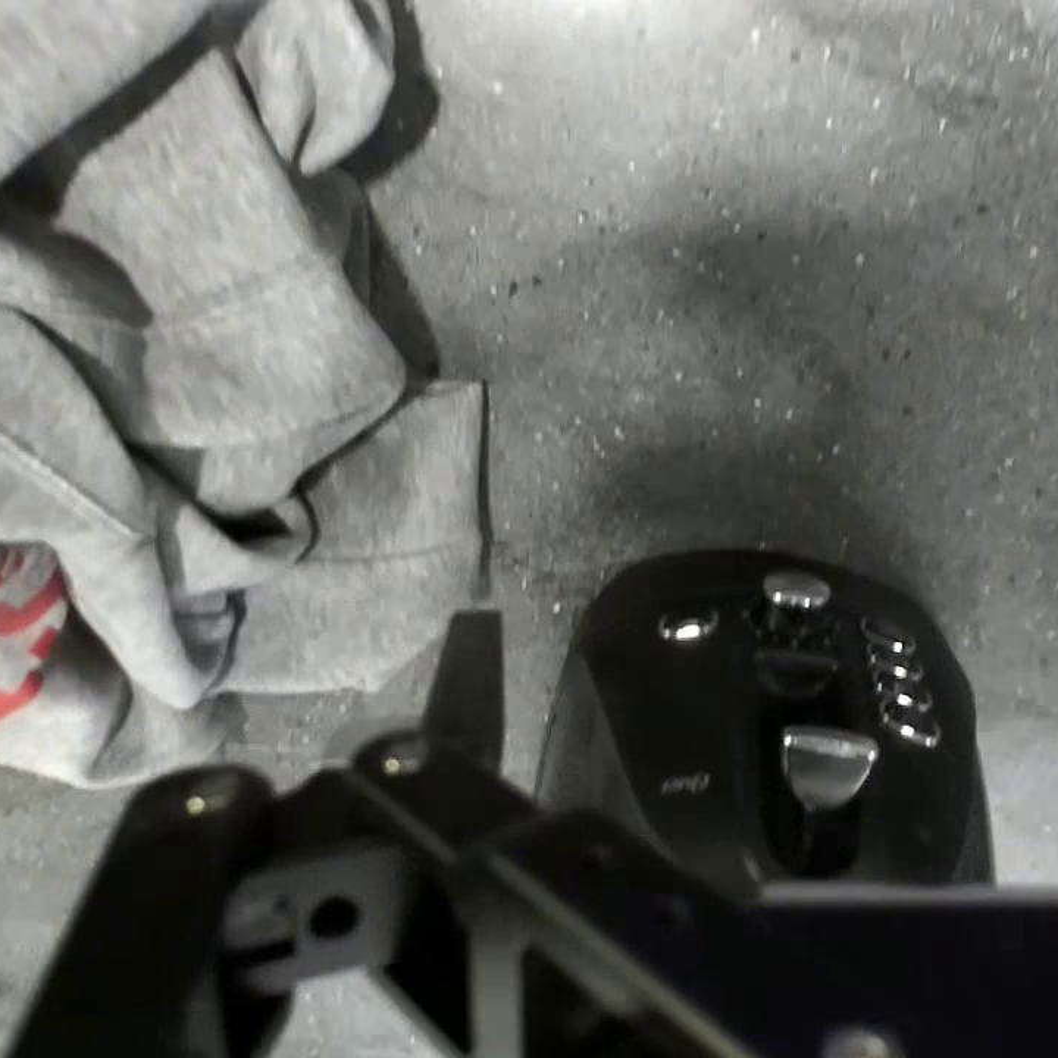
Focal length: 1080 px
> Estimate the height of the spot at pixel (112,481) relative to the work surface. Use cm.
13.1 cm
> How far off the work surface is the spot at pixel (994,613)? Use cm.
0.0 cm
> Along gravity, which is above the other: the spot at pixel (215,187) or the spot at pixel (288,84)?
The spot at pixel (215,187)
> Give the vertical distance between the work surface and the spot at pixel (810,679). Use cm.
9.5 cm
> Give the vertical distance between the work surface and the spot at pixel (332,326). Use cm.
7.8 cm
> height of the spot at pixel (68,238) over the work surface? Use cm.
9.3 cm
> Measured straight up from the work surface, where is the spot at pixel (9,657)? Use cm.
10.5 cm
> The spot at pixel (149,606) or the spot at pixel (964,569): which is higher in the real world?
The spot at pixel (149,606)
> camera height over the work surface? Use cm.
39.6 cm
